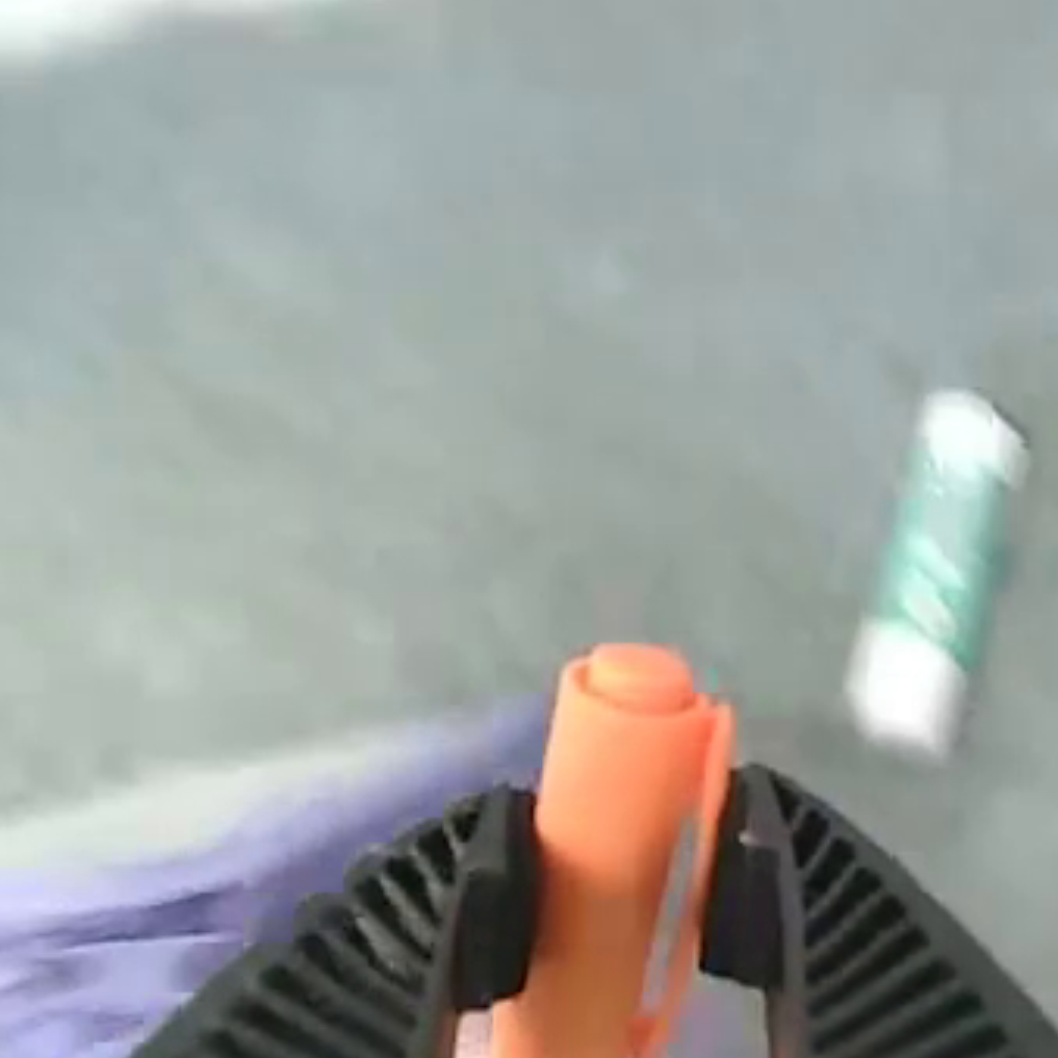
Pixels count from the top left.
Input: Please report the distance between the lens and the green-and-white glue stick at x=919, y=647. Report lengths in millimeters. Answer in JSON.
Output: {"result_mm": 349}
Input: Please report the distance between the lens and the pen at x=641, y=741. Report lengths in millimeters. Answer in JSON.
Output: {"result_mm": 122}
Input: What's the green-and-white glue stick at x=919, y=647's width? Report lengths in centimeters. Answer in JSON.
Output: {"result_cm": 3}
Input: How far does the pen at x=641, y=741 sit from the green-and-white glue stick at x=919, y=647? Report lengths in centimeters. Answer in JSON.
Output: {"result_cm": 23}
